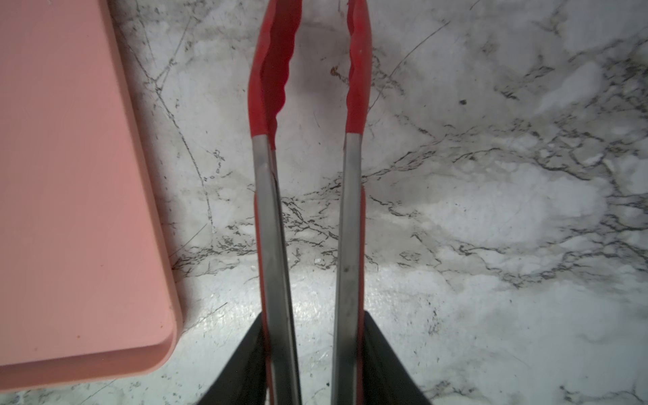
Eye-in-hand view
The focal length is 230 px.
Q1. I want to know how far the pink tray at (x=70, y=176) is from the spot at (x=123, y=70). [cm] Reply in plain English.
A1. That's roughly 7.4 cm.

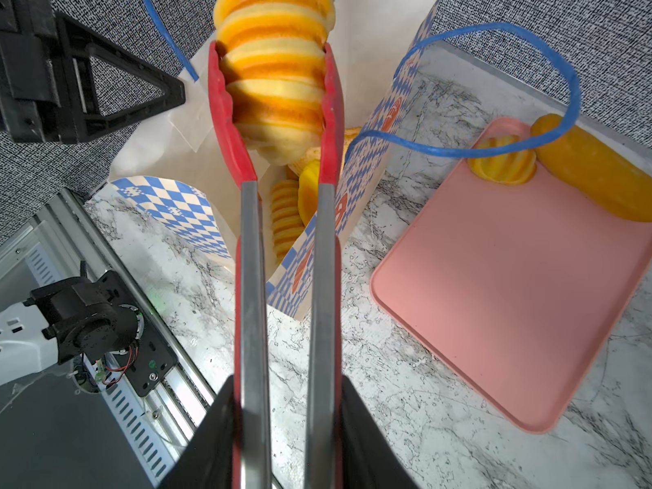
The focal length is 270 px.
Q2. I want to know how far the ridged yellow roll at (x=275, y=84) is from the spot at (x=468, y=93). [cm] Reply in plain English.
A2. That's roughly 53.9 cm.

